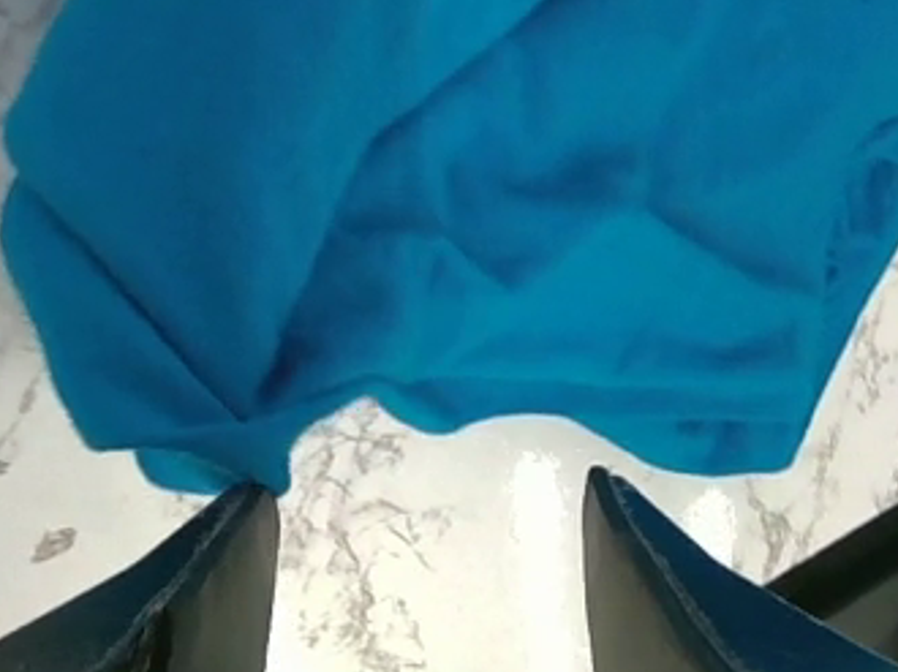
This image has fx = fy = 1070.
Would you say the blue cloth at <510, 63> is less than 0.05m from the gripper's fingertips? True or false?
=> False
